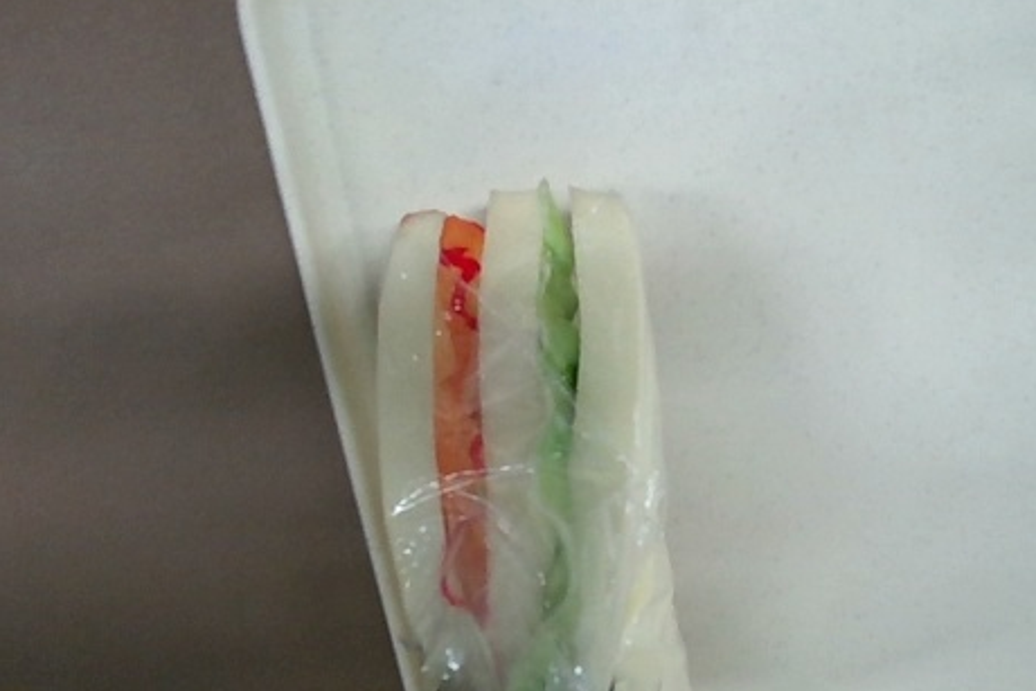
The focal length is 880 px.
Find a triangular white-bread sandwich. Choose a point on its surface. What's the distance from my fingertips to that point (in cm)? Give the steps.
Where the fingertips would meet: pixel (585, 680), depth ~ 16.3 cm
Triangular white-bread sandwich: pixel (521, 458), depth ~ 14.3 cm
Forward = object depth - fingertip depth = 14.3 - 16.3 = -2.0 cm
Right of the fingertips ~ -0.9 cm
Down from the fingertips ~ -4.3 cm
Straight-line distance = sqrt(forward**2 + right**2 + down**2) = sqrt((-2.0)**2 + (-0.9)**2 + (-4.3)**2) = 4.8 cm
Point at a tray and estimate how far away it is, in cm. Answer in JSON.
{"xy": [976, 140], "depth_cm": 20.1}
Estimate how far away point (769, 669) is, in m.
0.234
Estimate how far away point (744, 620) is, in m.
0.229
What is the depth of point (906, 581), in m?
0.229
